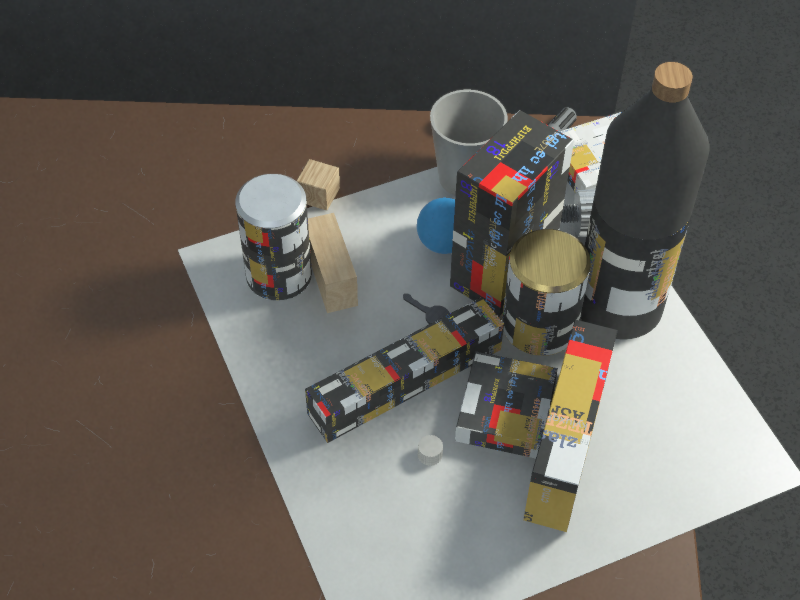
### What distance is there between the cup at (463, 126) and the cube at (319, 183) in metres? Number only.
0.16

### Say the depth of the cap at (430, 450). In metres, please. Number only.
1.19

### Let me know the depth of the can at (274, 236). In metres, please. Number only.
1.22

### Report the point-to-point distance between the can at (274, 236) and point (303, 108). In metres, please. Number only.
0.29

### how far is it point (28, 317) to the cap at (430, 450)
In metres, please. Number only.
0.42

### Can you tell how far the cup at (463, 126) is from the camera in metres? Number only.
1.39

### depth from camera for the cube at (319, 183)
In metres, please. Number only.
1.36

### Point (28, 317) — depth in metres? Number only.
1.30

